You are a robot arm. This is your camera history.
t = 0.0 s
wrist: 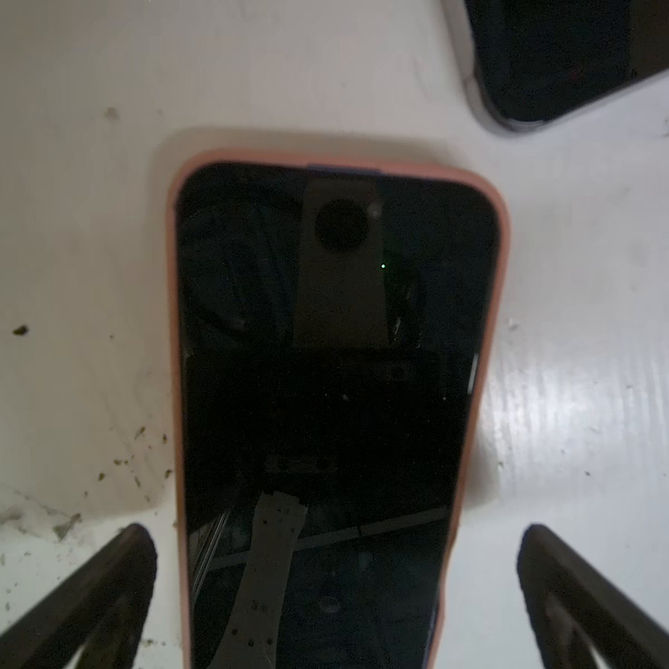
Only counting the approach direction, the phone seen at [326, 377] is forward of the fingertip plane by 1.4 centimetres.
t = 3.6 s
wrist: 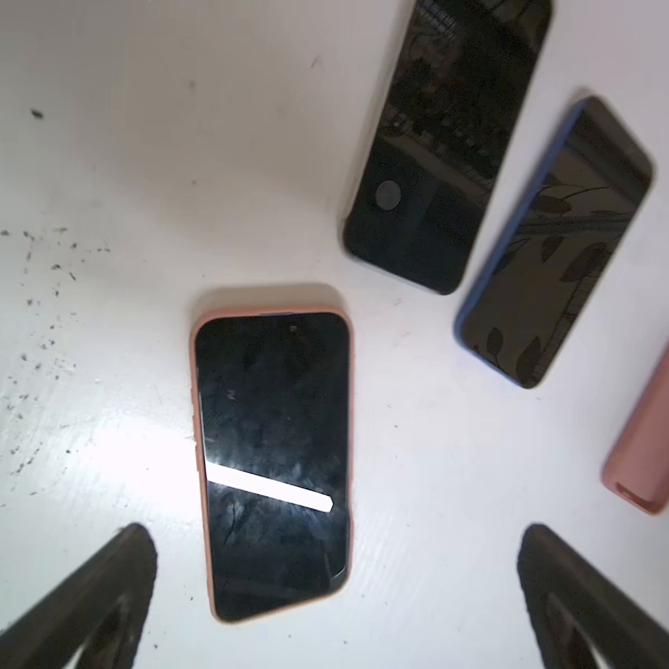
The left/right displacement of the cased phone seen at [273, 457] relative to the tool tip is 3.0 centimetres left.
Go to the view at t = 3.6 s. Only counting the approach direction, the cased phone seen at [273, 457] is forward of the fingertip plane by 7.5 centimetres.
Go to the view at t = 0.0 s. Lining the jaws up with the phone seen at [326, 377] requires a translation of 0.2 centimetres left and 3.9 centimetres up.
